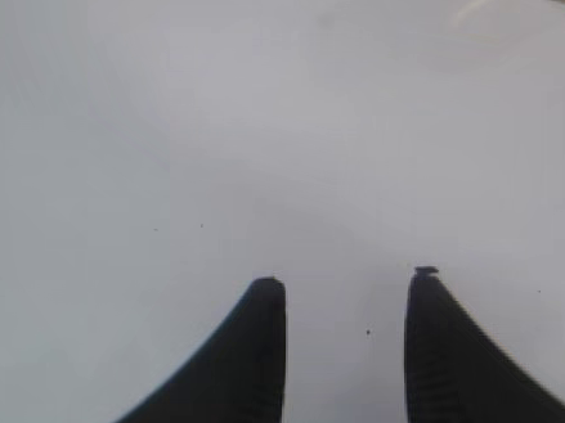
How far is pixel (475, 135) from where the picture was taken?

30.1 cm

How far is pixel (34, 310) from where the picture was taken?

31.9 cm

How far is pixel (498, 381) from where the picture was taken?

8.2 cm

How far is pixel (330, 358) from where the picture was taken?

31.2 cm

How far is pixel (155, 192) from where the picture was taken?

31.2 cm

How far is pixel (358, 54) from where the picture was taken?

30.2 cm

